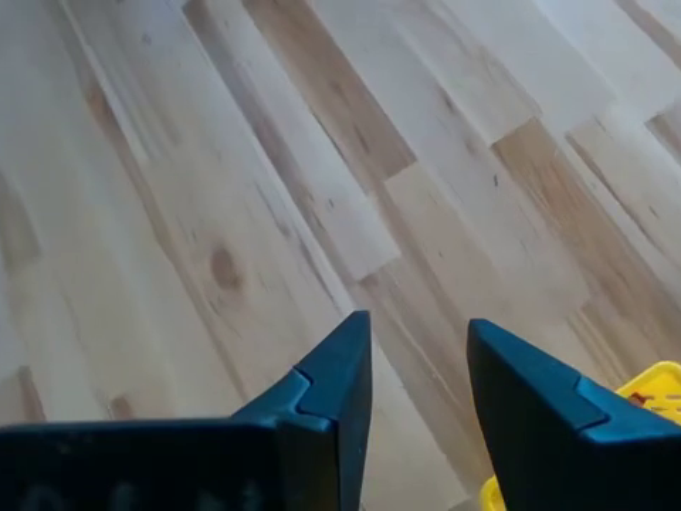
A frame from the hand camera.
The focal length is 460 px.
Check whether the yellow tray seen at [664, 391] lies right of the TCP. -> Yes.
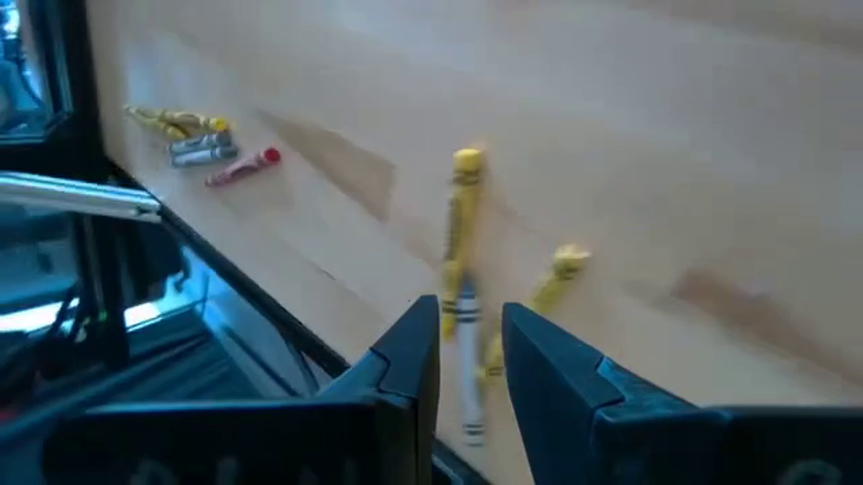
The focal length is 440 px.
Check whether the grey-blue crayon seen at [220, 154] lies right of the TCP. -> No.
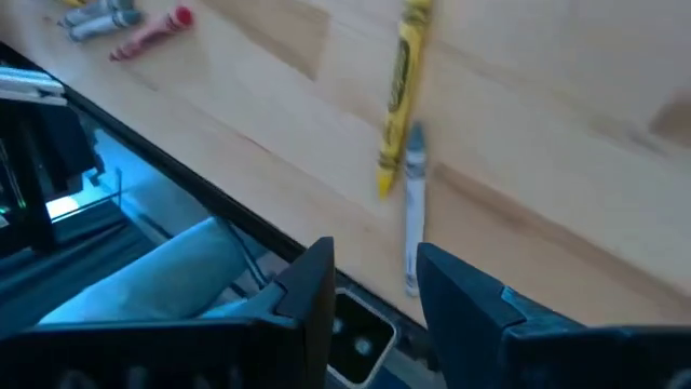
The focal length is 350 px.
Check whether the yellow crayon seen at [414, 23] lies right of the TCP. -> Yes.
